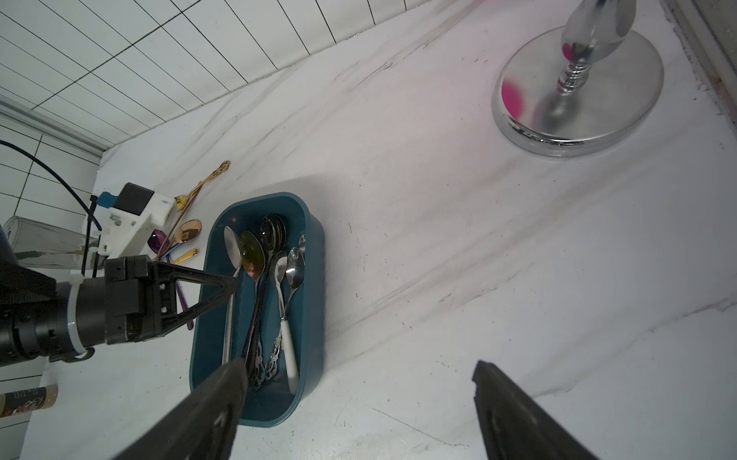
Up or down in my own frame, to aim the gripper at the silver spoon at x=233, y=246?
down
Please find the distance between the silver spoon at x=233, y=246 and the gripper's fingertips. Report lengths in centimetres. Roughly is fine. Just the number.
33
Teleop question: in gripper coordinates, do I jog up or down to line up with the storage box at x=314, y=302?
down
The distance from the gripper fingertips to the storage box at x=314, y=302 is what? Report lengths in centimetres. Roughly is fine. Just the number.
21
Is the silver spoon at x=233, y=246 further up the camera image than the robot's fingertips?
yes
